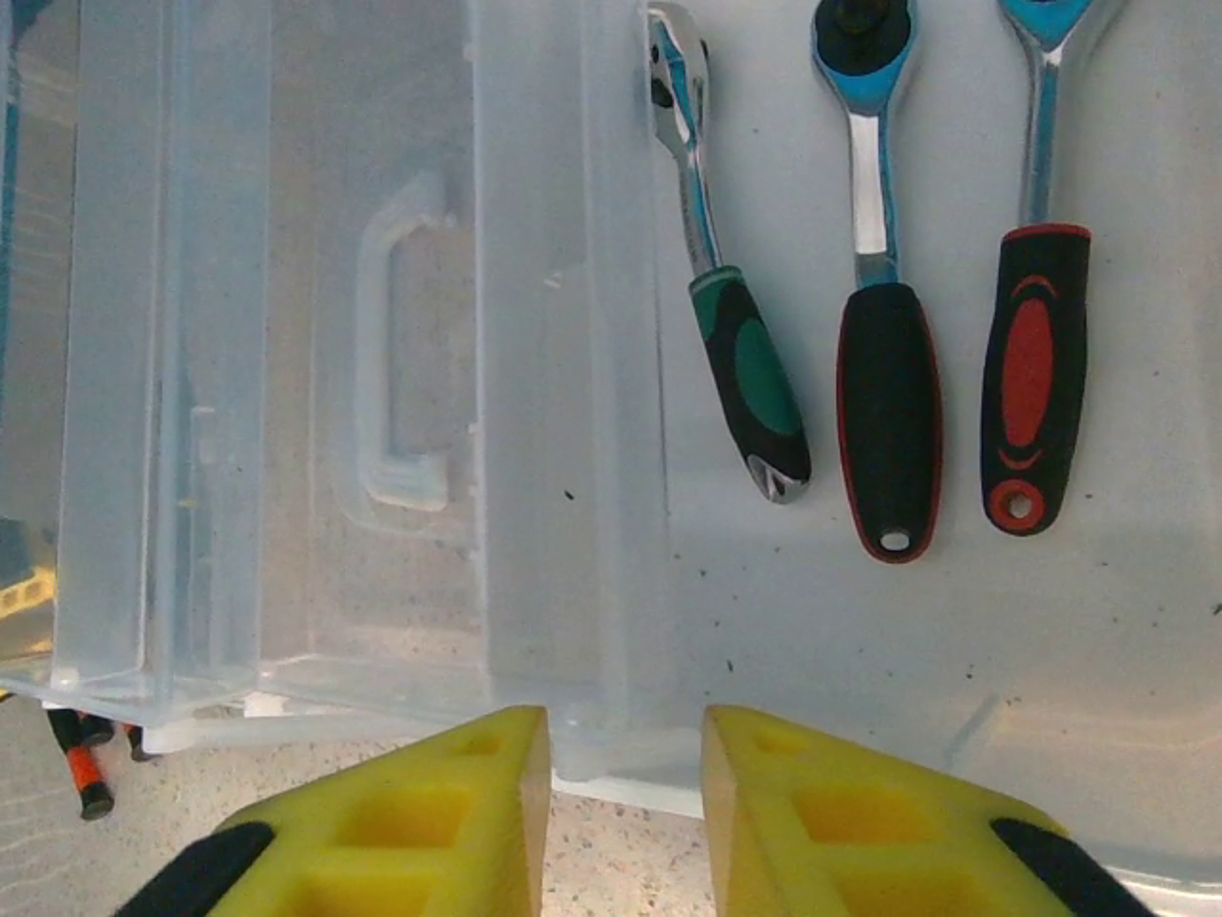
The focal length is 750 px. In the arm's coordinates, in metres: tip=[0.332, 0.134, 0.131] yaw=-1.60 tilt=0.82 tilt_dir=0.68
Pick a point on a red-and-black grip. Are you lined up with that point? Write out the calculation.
Red-and-black grip: at (1037, 342)
Spot straight below the gripper: (891, 649)
Gap right in the picture ~ 0.040 m
Gap up in the picture ~ 0.068 m
Picture right, in the arm's axes = (cos(yaw), sin(yaw)) = (cos(-1.60), sin(-1.60)) = (-0.029, -1.000)
Picture up, in the arm's axes = (-sin(yaw), cos(yaw)) = (1.000, -0.029)
Move = gap right * picture right + gap up * picture up = 0.040 * (-0.029, -1.000) + 0.068 * (1.000, -0.029) = (0.067, -0.042) m
Goal = tip + move = (0.332, 0.134) + (0.067, -0.042) = (0.399, 0.092) m
Length of the move = sqrt(0.067**2 + (-0.042)**2) = 0.079 m
Lined up (within 0.02 m)? 0.079 >= 0.02, so no
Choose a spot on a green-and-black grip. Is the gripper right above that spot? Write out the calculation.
Green-and-black grip: at (749, 373)
Spot straight below the gripper: (891, 649)
Gap right in the picture ~ -0.027 m
Gap up in the picture ~ 0.072 m
Picture right, in the arm's axes = (cos(yaw), sin(yaw)) = (cos(-1.60), sin(-1.60)) = (-0.029, -1.000)
Picture up, in the arm's axes = (-sin(yaw), cos(yaw)) = (1.000, -0.029)
Move = gap right * picture right + gap up * picture up = -0.027 * (-0.029, -1.000) + 0.072 * (1.000, -0.029) = (0.073, 0.025) m
Goal = tip + move = (0.332, 0.134) + (0.073, 0.025) = (0.405, 0.159) m
Length of the move = sqrt(0.073**2 + 0.025**2) = 0.077 m
Lined up (within 0.02 m)? 0.077 >= 0.02, so no
